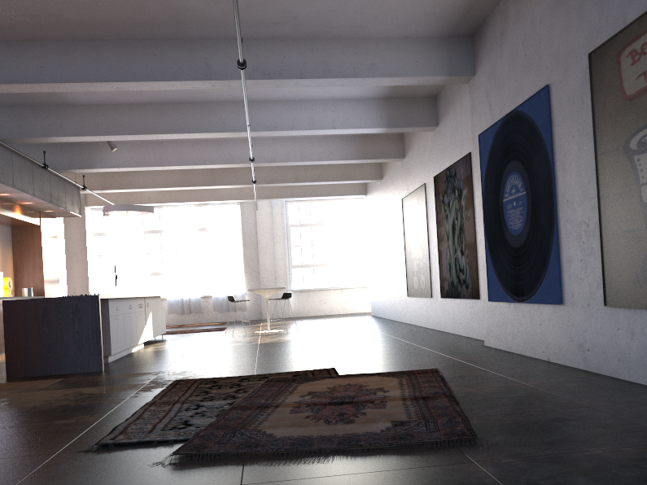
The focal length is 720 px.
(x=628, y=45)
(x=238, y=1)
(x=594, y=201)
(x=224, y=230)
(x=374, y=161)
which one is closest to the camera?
(x=628, y=45)

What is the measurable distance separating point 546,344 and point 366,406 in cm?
298

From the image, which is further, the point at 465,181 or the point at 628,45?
the point at 465,181

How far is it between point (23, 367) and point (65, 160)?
20.8 feet

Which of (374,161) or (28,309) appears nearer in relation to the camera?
(28,309)

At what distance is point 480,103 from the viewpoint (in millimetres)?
9016

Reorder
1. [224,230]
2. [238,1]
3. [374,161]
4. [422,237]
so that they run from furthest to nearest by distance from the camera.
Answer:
1. [224,230]
2. [374,161]
3. [422,237]
4. [238,1]

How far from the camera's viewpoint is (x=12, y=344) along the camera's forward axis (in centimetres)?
910

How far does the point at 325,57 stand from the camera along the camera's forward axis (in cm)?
907

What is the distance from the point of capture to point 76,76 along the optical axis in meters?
8.82

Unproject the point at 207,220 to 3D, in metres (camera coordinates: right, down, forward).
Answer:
(-3.64, -0.67, 23.16)

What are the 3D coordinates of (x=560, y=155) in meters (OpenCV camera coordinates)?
(2.21, -0.82, 6.65)

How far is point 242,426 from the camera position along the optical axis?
4.57m

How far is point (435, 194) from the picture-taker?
12454 millimetres

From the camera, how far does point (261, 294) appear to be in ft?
51.4

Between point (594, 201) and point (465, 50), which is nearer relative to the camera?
point (594, 201)

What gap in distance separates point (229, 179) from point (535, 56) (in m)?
11.3

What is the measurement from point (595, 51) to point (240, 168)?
41.0 ft

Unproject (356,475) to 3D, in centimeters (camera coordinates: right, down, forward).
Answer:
(15, 108, 328)

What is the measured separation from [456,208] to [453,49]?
279cm

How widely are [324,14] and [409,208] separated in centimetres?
691

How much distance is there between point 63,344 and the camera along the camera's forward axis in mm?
9140

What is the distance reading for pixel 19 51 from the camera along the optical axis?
8786mm
